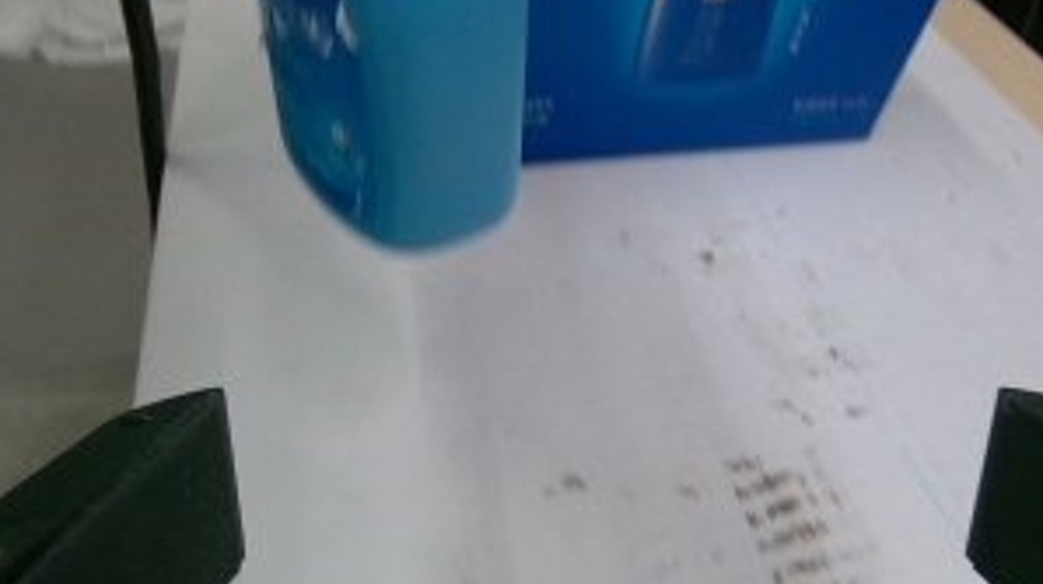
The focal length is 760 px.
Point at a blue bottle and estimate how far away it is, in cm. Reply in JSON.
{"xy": [393, 26], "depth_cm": 14.0}
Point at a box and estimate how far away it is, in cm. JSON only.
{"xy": [701, 47], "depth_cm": 36.7}
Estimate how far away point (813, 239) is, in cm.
38.2
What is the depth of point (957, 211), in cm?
40.3
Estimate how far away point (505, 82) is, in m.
0.160
